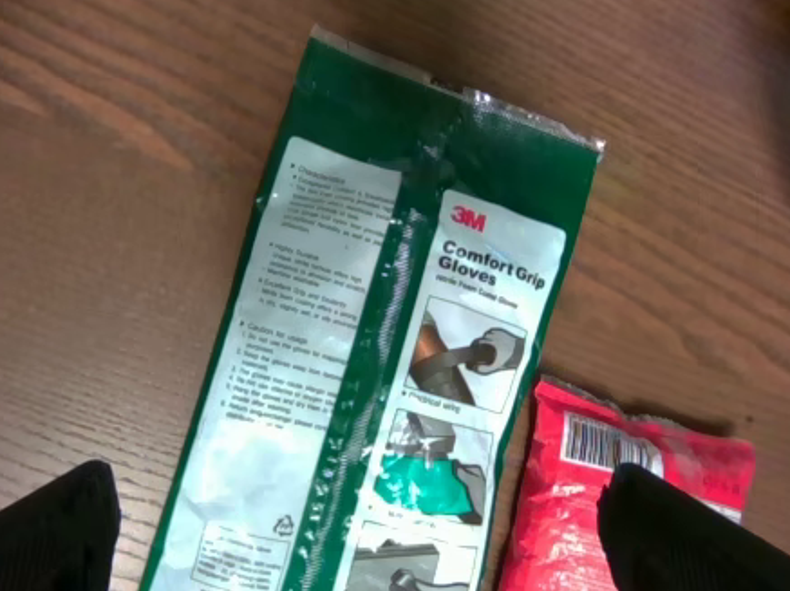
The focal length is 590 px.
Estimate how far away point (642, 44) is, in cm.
28.8
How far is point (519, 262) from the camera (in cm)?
25.5
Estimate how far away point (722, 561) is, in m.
0.06
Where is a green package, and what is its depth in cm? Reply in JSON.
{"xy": [420, 199], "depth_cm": 24.7}
